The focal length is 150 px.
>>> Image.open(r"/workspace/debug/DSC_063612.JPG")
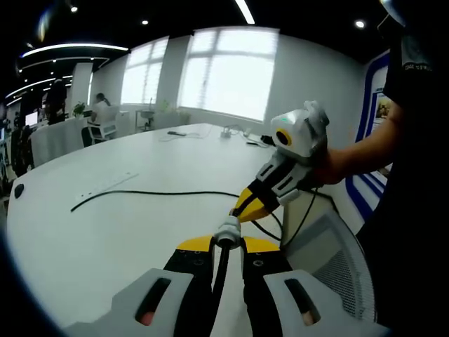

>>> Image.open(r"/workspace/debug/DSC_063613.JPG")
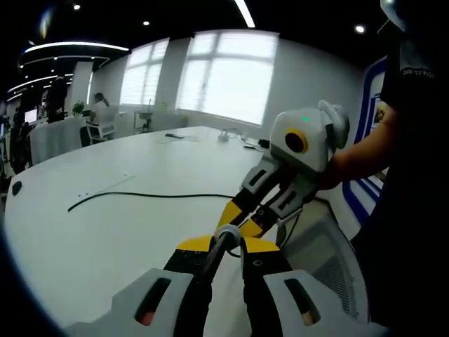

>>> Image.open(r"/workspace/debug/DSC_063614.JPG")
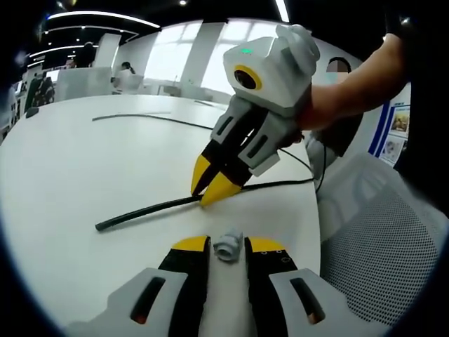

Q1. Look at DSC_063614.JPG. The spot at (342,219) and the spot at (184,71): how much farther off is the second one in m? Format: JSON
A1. {"estimate_m": 2.64}

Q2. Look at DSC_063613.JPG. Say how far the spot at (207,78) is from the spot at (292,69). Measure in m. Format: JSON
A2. {"estimate_m": 1.57}

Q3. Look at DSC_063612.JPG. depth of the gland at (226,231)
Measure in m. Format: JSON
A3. {"estimate_m": 0.12}

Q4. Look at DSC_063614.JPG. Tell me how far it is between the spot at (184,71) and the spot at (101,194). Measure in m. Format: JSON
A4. {"estimate_m": 3.71}

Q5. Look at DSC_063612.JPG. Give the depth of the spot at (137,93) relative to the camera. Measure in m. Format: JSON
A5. {"estimate_m": 3.11}

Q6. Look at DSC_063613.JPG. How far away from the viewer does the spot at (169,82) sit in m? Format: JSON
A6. {"estimate_m": 2.69}

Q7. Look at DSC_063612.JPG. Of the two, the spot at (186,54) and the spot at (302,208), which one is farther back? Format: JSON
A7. {"estimate": "spot at (186,54)"}

